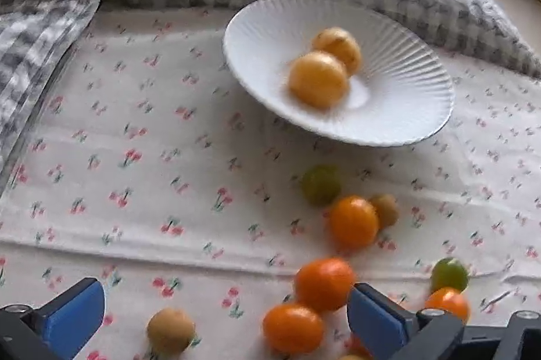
<question>Regardless of apparent size in the photo, which is smaller, the orange citrus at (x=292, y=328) or the brown fruit at (x=318, y=79)?</question>
<answer>orange citrus</answer>
<question>If the robot picked up the orange citrus, which horizontal direction would it need to carry it to reach the white ribbed ceramic plate at (x=401, y=94)?</question>
<answer>right</answer>
<question>For a robot that picked up the cherry-print cloth at (x=156, y=181), which way would it carry it to reach the orange citrus, left or right in the frame?</question>
<answer>right</answer>
<question>The cherry-print cloth at (x=156, y=181) stays where it is. Does the orange citrus need to move up or down in the image to get there?</question>
<answer>up</answer>
<question>If the robot picked up the brown fruit at (x=318, y=79), which way would it have to carry it in the image to reach the cherry-print cloth at (x=156, y=181), down or up?</question>
<answer>down</answer>
<question>The white ribbed ceramic plate at (x=401, y=94) is fixed in place; which horizontal direction should the brown fruit at (x=318, y=79) be shifted to reach it?</question>
<answer>right</answer>
<question>Would carrying the orange citrus to the white ribbed ceramic plate at (x=401, y=94) move it farther from the camera or closer to the camera?</question>
<answer>farther</answer>
